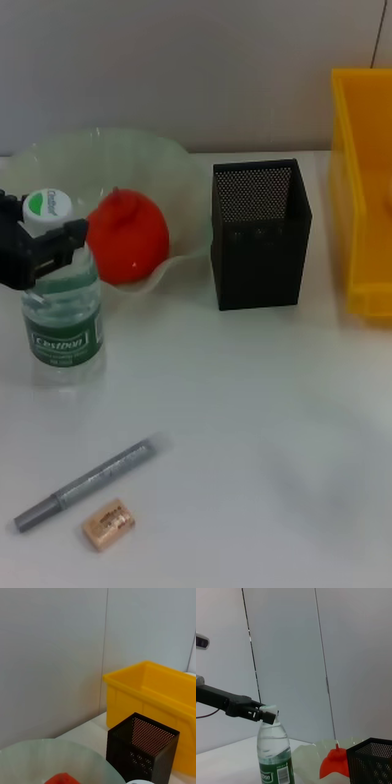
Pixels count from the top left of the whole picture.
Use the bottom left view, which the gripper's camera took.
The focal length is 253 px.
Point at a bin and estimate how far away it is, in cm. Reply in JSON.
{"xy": [161, 709], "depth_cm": 40.9}
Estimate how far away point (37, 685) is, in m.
0.448
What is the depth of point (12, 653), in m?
0.394
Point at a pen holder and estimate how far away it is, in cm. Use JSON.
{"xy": [141, 750], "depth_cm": 31.5}
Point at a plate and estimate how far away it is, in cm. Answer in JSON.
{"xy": [28, 763], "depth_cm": 39.8}
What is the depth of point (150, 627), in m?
0.616
